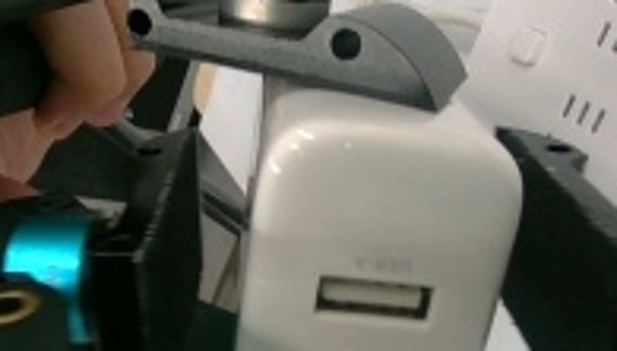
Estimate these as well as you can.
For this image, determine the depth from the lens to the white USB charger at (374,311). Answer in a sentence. The camera sees the white USB charger at (374,311) at a depth of 6.2 cm.
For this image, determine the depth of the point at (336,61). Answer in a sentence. The camera sees the point at (336,61) at a depth of 6.6 cm.
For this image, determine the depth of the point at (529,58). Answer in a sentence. The camera sees the point at (529,58) at a depth of 24.7 cm.
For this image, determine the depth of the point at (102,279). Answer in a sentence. The camera sees the point at (102,279) at a depth of 8.5 cm.
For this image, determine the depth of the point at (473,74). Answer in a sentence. The camera sees the point at (473,74) at a depth of 27.0 cm.
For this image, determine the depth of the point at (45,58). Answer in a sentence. The camera sees the point at (45,58) at a depth of 15.3 cm.
